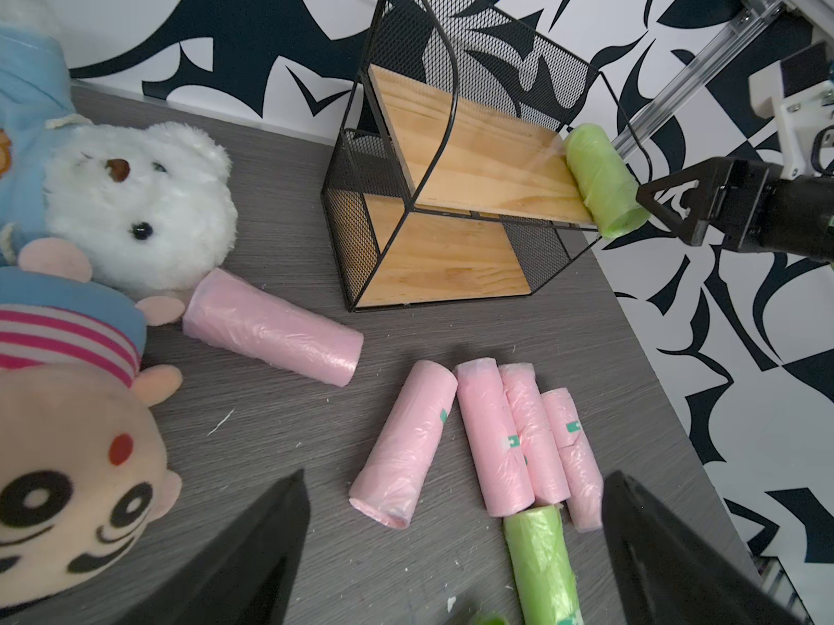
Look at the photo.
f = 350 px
**Question:** Of the two sideways gaps around the pink roll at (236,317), is the gap to the left border the larger one?
**Answer:** No

**Question:** An arrow drawn on the photo from the plush doll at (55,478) to the pink roll points which way horizontally, right or left?
**Answer:** Right

**Question:** Are both of these false from the camera's view: 'the plush doll is left of the gripper' and 'the gripper is right of the plush doll'?
**Answer:** No

